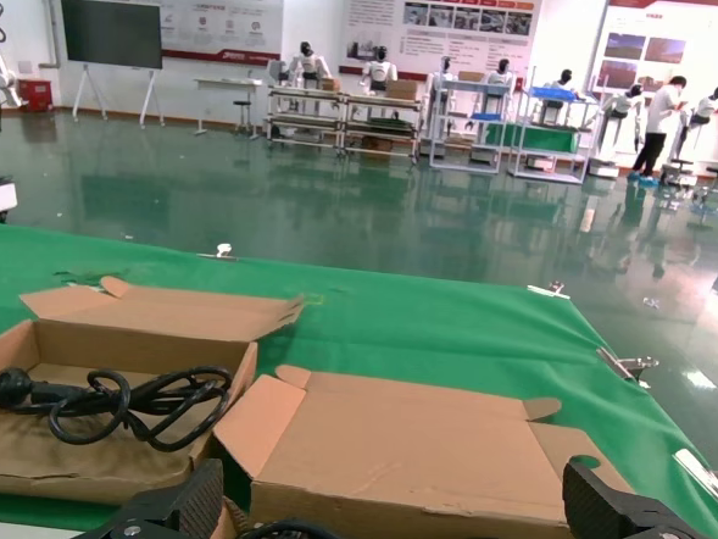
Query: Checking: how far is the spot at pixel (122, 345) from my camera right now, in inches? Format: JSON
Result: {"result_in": 20.2}
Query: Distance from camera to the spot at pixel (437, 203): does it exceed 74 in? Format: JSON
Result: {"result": true}
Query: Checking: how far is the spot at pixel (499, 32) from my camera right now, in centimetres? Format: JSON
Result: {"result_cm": 615.0}
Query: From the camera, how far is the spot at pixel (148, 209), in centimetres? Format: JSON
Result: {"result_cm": 368.5}
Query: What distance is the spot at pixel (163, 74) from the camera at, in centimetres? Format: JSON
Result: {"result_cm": 635.7}
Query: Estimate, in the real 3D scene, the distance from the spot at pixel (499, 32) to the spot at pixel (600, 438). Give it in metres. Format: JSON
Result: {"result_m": 6.724}
